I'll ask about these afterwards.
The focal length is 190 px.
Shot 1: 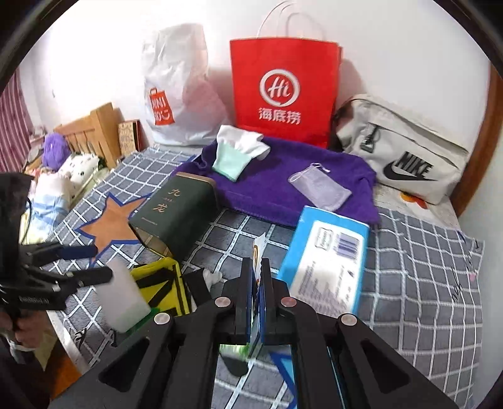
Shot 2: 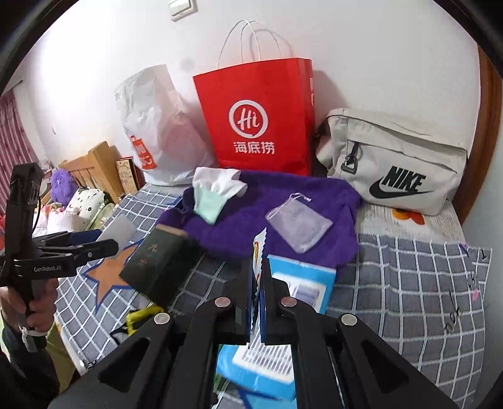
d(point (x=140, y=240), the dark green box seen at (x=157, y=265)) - 7 inches.
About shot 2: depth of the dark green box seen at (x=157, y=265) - 10 inches.
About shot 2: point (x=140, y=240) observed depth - 15 inches.
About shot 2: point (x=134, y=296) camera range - 11 inches.
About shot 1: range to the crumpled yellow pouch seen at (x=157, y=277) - 8 inches.
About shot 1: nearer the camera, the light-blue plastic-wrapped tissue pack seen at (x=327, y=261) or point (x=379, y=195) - The light-blue plastic-wrapped tissue pack seen at (x=327, y=261).
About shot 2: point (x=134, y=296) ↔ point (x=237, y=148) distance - 15 inches.
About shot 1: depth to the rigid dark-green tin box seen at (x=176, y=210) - 9 inches.
